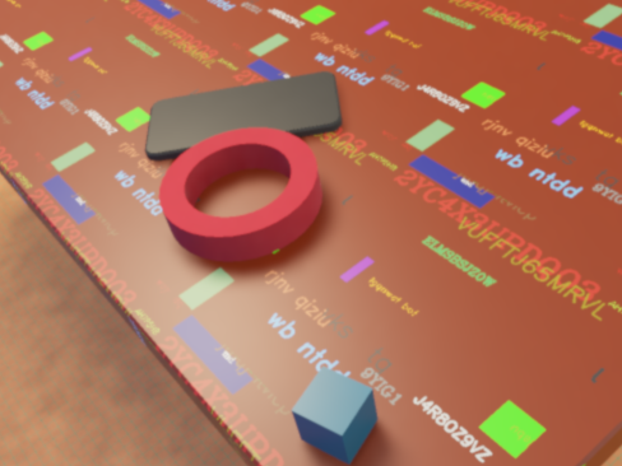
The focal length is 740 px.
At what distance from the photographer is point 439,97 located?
58.3 centimetres

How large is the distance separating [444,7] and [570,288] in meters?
0.34

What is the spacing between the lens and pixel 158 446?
4.673 feet

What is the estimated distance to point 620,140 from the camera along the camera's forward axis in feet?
1.69

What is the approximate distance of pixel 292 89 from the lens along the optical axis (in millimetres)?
608

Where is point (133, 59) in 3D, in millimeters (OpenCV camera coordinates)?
(-167, -163, 699)

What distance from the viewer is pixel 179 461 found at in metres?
1.39

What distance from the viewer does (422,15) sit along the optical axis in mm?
671

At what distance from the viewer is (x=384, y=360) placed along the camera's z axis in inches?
16.53

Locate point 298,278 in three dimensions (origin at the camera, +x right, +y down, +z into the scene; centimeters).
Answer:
(-0.8, 2.9, 47.4)

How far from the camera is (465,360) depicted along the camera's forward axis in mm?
411

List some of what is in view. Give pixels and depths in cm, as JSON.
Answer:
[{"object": "phone", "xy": [244, 107], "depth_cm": 60.1}, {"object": "cube", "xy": [335, 414], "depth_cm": 36.6}]
